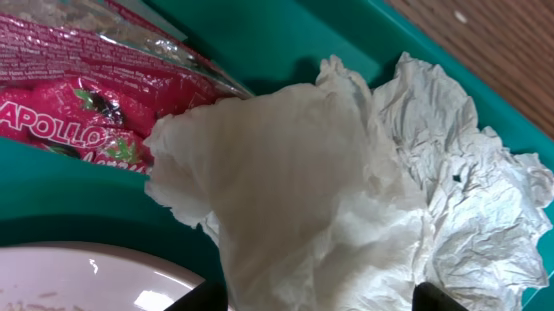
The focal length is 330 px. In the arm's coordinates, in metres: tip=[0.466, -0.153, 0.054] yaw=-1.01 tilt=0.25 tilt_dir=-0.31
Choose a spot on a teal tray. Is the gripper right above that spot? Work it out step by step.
Teal tray: pixel (72, 200)
Spot straight below the gripper: (317, 295)
Gap right in the picture ≈ -0.089 m
Gap up in the picture ≈ 0.013 m
Picture right, in the arm's axes = (cos(yaw), sin(yaw)) = (cos(-1.01), sin(-1.01)) = (0.532, -0.847)
Picture up, in the arm's axes = (-sin(yaw), cos(yaw)) = (0.847, 0.532)
Move = gap right * picture right + gap up * picture up = -0.089 * (0.532, -0.847) + 0.013 * (0.847, 0.532) = (-0.036, 0.082) m
New position = tip + move = (0.466, -0.153) + (-0.036, 0.082) = (0.430, -0.071) m
Length of the move = sqrt((-0.036)^2 + 0.082^2) = 0.090 m
Lined up (within 0.02 m)? 0.090 >= 0.02, so no
